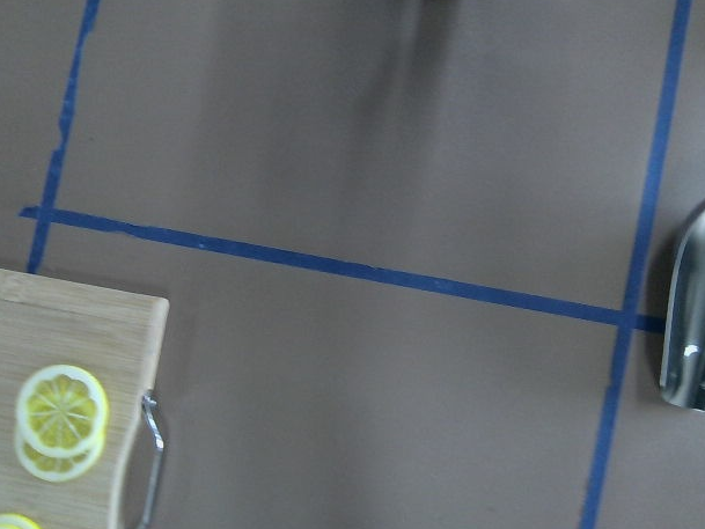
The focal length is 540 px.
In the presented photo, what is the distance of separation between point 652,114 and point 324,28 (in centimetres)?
22.9

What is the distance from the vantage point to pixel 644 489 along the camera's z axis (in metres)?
0.351

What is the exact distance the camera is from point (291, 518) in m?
0.359

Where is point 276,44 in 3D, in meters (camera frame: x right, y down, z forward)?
(-0.053, -0.152, 0.370)

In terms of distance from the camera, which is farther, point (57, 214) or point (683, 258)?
point (57, 214)

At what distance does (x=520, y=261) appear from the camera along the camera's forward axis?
0.359 metres

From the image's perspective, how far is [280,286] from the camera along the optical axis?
0.364 metres

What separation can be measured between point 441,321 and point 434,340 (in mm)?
14

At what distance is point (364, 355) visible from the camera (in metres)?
0.360

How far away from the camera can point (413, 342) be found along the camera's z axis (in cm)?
36.0

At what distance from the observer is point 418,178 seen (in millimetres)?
363

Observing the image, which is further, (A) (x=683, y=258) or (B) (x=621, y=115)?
(B) (x=621, y=115)

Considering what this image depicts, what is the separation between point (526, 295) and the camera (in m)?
0.358

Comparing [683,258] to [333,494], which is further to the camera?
[333,494]

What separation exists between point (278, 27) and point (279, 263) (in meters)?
0.164

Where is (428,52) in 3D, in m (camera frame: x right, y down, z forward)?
(0.052, -0.145, 0.365)

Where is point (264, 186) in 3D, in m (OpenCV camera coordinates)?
(-0.060, -0.053, 0.366)

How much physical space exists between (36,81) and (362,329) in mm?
289

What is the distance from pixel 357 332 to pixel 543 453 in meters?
0.146

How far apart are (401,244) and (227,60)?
0.176 metres

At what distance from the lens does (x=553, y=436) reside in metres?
0.354
